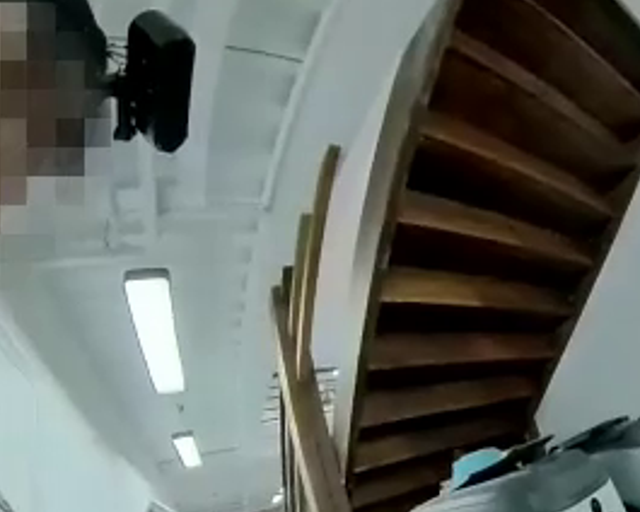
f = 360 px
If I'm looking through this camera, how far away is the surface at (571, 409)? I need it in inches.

60.7 in.

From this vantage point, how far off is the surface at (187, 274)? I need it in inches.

Approximately 86.2 in.

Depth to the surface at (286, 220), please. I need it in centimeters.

Close to 176.6 cm.

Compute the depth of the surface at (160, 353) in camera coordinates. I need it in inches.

Close to 84.1 in.

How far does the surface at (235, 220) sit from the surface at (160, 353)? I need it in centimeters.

About 83.3 cm apart.

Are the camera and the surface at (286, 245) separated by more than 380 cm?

no

